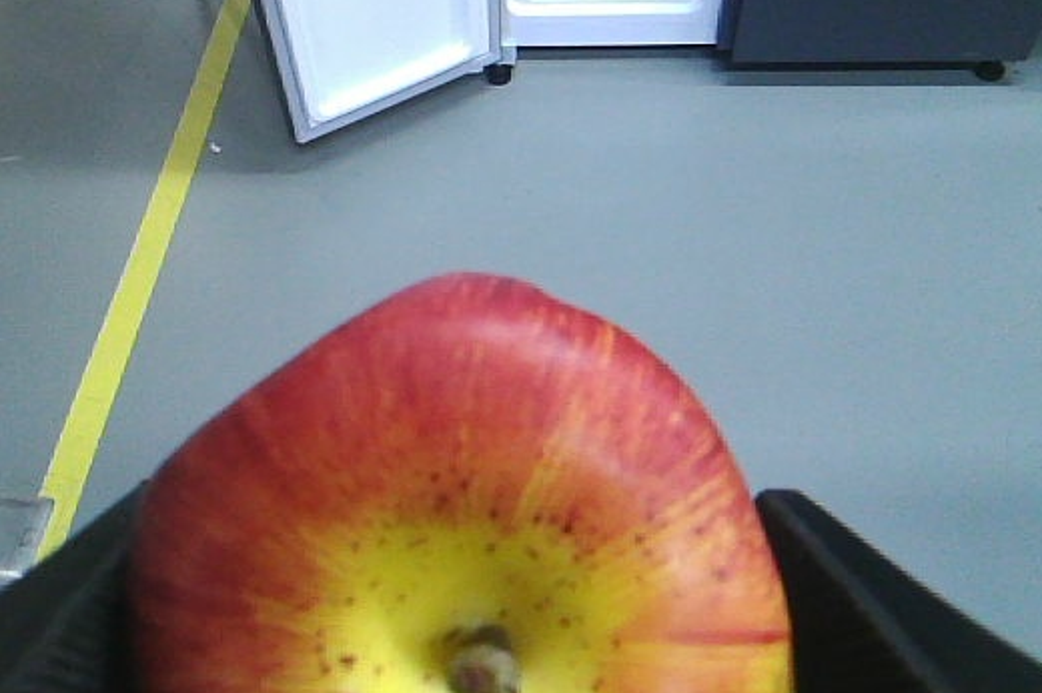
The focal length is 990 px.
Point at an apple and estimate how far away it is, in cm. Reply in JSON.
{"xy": [453, 579], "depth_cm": 9.8}
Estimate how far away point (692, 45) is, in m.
1.72
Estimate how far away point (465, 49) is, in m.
1.62
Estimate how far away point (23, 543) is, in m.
1.22
